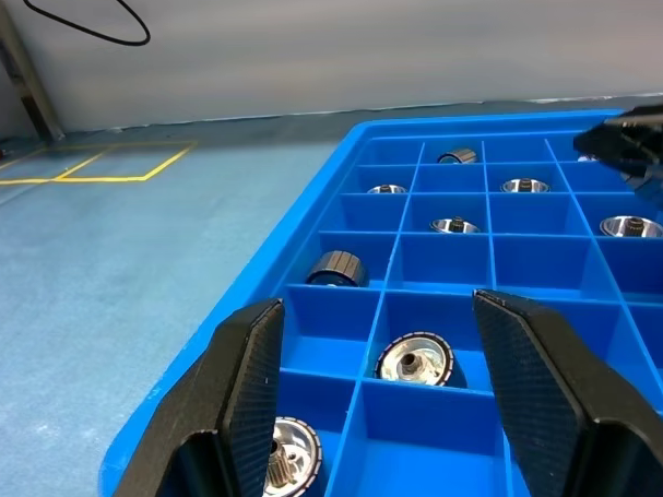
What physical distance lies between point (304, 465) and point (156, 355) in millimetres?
166

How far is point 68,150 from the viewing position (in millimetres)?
801

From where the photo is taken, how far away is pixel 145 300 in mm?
335

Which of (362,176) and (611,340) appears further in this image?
(362,176)

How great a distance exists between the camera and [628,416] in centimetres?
6.0

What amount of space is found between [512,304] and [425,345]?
102 mm

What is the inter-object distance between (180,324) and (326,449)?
16.7 centimetres

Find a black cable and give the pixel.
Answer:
(83,28)

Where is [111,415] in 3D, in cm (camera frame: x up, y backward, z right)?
(-9.3, -23.8, -12.1)

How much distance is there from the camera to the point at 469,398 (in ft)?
0.504

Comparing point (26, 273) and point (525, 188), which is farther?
point (26, 273)

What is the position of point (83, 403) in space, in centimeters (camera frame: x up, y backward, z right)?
(-9.0, -24.9, -14.3)

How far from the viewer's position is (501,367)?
0.293 ft

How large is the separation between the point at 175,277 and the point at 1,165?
25.23 inches

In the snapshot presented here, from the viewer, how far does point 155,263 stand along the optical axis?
0.386m

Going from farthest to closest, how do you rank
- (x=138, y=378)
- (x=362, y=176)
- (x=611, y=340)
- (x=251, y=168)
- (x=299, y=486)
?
1. (x=251, y=168)
2. (x=362, y=176)
3. (x=138, y=378)
4. (x=611, y=340)
5. (x=299, y=486)

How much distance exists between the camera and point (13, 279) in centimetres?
39.5

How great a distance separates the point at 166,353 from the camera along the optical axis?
27.7cm
